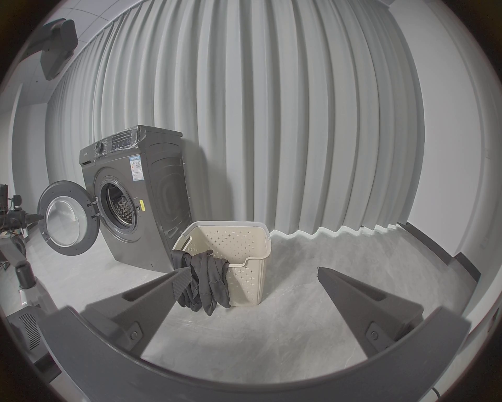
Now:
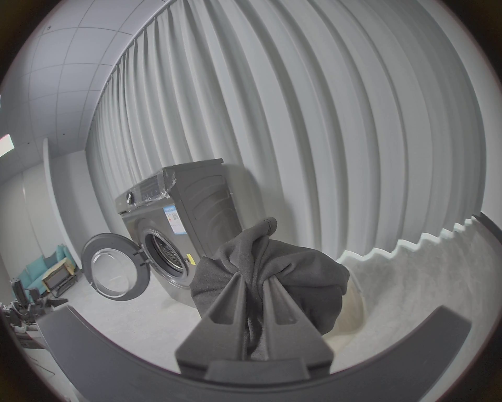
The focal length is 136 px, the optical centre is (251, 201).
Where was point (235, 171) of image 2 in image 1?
[190, 146]
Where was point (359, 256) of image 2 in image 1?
[284, 234]
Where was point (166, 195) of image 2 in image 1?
[136, 146]
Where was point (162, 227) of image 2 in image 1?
[123, 176]
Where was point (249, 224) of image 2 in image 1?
[193, 193]
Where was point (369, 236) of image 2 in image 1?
[292, 218]
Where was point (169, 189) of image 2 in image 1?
[139, 141]
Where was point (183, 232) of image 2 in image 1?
[141, 178]
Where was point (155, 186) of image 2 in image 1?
[128, 138]
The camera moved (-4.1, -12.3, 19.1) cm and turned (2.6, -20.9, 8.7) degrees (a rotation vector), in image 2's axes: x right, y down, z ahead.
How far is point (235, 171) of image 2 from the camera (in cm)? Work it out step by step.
Same point in image 1: (190, 146)
Lens distortion: too large to triangulate
Depth by eye ≈ 87.1 cm
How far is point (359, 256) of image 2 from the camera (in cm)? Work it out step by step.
Same point in image 1: (284, 234)
Lens distortion: too large to triangulate
Depth by eye ≈ 74.0 cm
